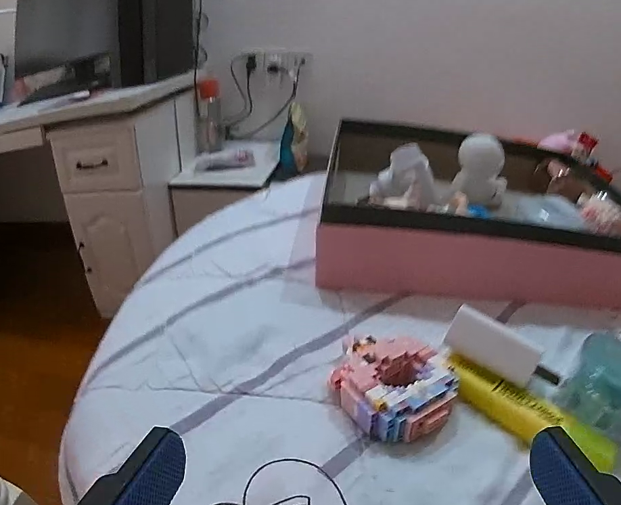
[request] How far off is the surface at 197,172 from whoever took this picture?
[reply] Approx. 123.0 centimeters
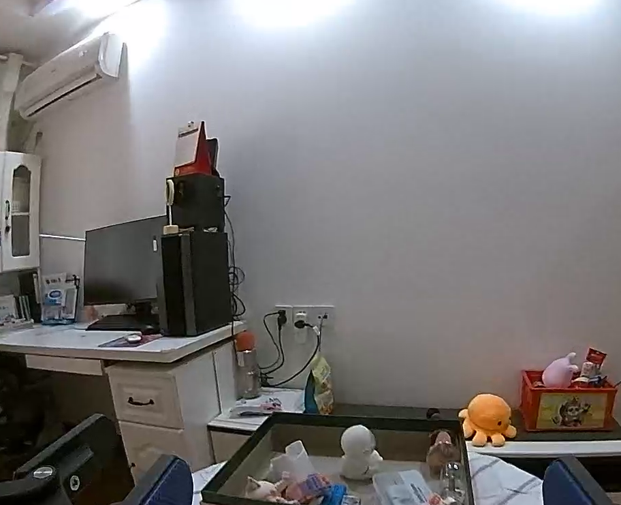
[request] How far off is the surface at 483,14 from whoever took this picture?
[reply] Approx. 144.1 centimeters
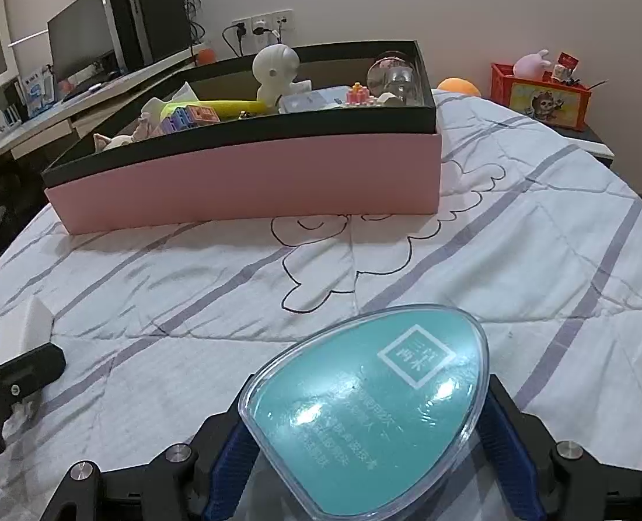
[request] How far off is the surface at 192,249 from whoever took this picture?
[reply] Approx. 19.1 centimeters
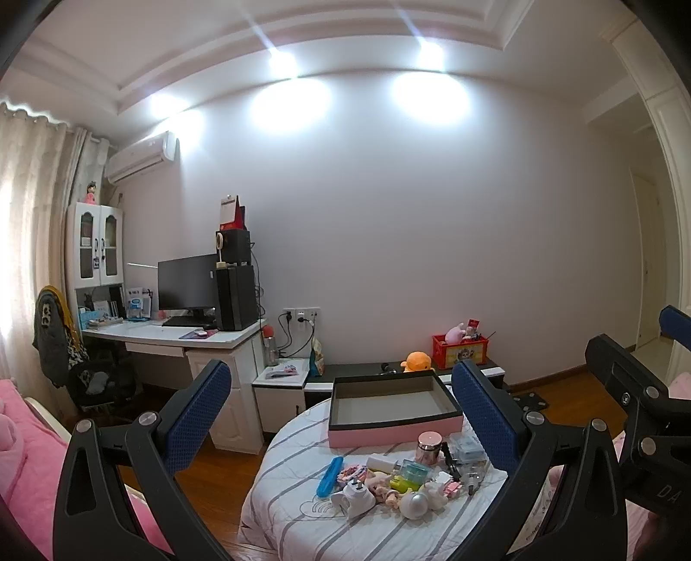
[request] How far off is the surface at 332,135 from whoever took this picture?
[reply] Approx. 163.6 centimeters
